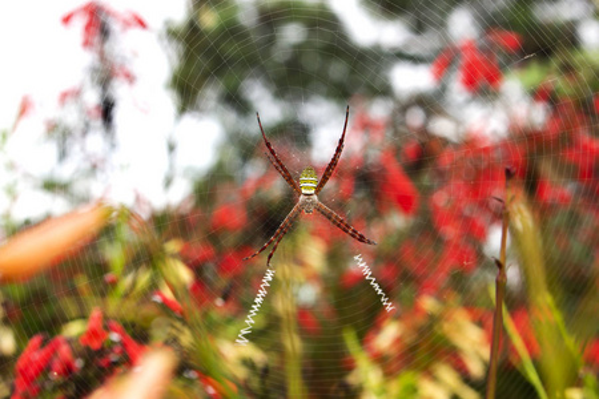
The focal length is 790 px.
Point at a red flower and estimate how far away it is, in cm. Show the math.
Pixel: (397, 184)
Opposite edges: (382, 153), (411, 213)
Size in pixels = √((411 − 382)² + (213 − 153)²) = 67 px
Actual size ≈ 3.5 cm
Distance from the camera = focal length × actual size ÷ size in pixels = 790 × 3.5 ÷ 67 = 41.3 cm
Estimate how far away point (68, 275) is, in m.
0.345
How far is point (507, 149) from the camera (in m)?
0.391
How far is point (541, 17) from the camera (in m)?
0.460
